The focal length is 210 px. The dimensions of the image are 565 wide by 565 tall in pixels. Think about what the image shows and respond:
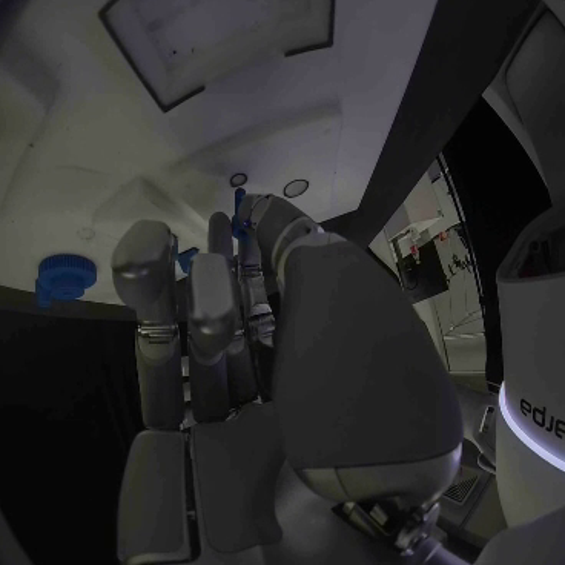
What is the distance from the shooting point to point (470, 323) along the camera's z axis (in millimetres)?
2778

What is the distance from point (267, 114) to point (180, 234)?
0.114 meters

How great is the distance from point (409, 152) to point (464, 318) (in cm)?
428.4

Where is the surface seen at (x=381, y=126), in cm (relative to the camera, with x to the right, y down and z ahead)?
(7.4, -9.5, 12.7)

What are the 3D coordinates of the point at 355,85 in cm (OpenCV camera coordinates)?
(4.0, -9.0, 9.2)

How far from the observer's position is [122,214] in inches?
4.58

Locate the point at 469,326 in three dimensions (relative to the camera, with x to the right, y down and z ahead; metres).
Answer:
(3.419, 0.672, 2.812)

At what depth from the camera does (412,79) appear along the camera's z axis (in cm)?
9.0

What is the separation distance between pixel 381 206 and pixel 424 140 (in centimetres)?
13.1

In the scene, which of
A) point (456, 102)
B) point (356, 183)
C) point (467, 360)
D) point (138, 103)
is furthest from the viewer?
point (467, 360)

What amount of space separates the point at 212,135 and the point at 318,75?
0.062m

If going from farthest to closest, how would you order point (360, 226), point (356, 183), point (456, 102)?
point (360, 226)
point (356, 183)
point (456, 102)

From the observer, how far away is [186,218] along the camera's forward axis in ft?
0.506

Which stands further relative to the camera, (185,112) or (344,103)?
(344,103)

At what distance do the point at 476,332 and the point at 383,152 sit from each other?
4.272 meters

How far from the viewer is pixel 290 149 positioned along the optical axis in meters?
0.121

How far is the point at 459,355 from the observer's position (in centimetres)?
304.2

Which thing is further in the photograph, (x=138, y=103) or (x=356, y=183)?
(x=356, y=183)

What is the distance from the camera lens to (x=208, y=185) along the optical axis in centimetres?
12.8

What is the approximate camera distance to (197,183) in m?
0.123

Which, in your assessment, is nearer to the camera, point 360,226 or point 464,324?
point 360,226

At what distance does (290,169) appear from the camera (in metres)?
0.140

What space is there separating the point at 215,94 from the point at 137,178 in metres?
0.064
